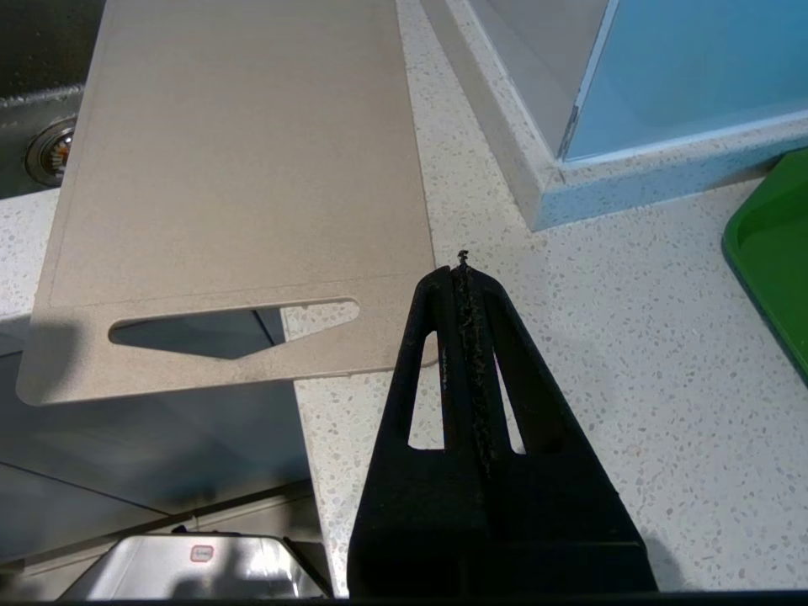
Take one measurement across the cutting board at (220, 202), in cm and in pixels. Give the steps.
Physical span ≈ 22.9 cm
Endpoints: (59, 202), (424, 202)
Span in pixels = 424 - 59 = 365 px
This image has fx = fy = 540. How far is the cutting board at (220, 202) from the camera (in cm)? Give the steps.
Depth = focal length · physical span / span in pixels = 540 · 22.9 / 365 = 33.9 cm
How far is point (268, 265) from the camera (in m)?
0.315
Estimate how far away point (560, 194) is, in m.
0.322
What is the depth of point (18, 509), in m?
0.621
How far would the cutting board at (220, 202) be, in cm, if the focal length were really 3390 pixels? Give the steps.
Depth = focal length · physical span / span in pixels = 3390 · 22.9 / 365 = 212.7 cm
